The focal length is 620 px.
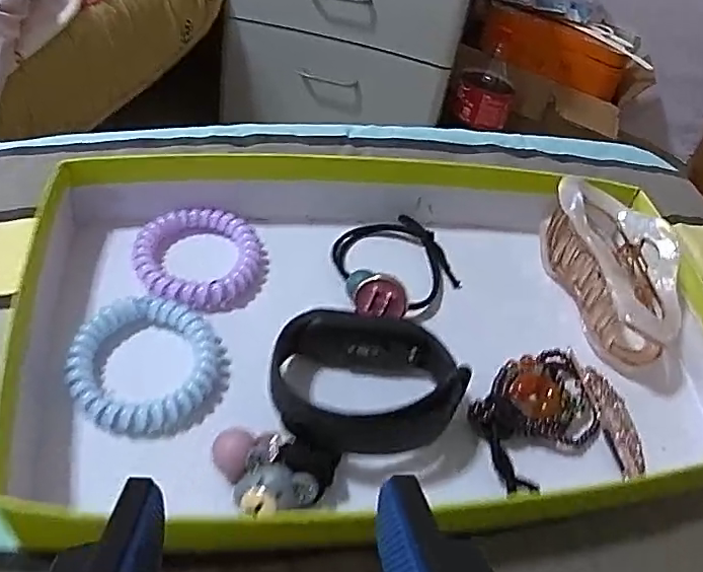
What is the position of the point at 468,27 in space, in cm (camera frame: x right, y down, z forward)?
(22.5, -47.5, 107.1)

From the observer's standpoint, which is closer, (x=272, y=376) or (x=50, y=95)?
(x=272, y=376)

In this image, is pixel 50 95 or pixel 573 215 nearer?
pixel 573 215

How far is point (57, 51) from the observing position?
0.64 m

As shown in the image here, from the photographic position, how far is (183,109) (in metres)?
1.15

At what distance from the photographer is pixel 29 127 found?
625 mm

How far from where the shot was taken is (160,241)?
0.24 m

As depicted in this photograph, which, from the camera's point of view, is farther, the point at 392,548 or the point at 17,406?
the point at 17,406

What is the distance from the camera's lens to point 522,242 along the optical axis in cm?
29.2

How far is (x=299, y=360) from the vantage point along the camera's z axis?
8.55 inches

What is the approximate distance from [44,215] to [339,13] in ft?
2.68

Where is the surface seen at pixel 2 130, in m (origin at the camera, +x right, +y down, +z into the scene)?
(-0.367, -0.174, 0.577)

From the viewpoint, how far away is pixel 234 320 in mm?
225

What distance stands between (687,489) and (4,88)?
0.68 metres

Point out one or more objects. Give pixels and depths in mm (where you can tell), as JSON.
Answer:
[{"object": "purple coil hair tie", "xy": [199, 257]}, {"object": "blue coil hair tie", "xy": [146, 366]}, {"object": "black wristband", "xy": [364, 381], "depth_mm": 218}, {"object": "pink bead", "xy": [380, 296], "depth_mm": 229}, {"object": "charm hair tie", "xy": [278, 473]}]

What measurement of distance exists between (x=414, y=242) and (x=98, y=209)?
137 mm

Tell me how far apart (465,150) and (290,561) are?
0.24 m

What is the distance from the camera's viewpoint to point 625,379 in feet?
0.80
